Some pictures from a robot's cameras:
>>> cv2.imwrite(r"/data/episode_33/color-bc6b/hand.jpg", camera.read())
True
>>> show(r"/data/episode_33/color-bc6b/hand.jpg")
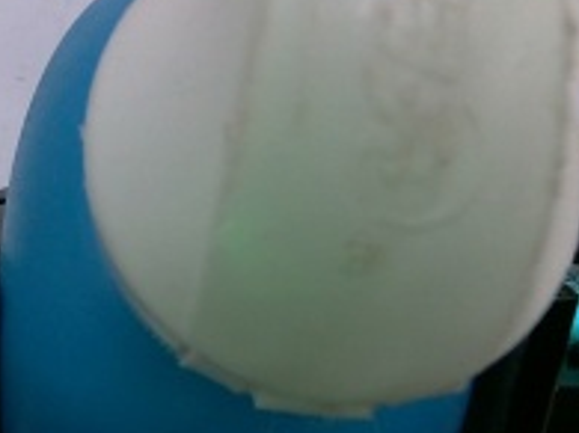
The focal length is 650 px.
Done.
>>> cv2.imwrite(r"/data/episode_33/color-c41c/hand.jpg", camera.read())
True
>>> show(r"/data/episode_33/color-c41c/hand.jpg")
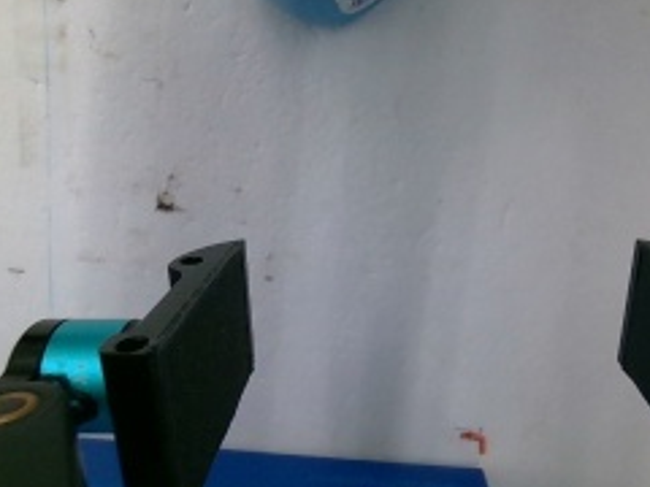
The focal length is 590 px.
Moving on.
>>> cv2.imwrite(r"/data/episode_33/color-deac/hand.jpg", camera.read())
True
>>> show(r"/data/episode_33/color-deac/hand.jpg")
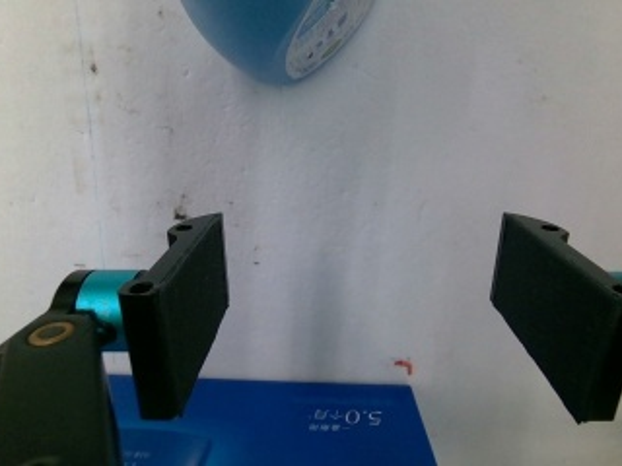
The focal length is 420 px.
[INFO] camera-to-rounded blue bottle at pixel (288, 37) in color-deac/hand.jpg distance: 11.8 centimeters
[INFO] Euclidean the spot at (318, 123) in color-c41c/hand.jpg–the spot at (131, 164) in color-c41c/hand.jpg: 6.5 centimeters
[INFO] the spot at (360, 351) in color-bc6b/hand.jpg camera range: 6.4 centimeters
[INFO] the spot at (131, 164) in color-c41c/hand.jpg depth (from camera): 20.8 centimeters
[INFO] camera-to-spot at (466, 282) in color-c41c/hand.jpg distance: 20.0 centimeters
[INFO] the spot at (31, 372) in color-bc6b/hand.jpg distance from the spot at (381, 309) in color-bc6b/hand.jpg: 4.1 centimeters
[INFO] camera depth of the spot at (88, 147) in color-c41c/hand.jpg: 21.0 centimeters
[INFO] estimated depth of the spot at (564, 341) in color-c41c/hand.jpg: 19.8 centimeters
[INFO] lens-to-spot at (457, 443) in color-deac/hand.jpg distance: 22.6 centimeters
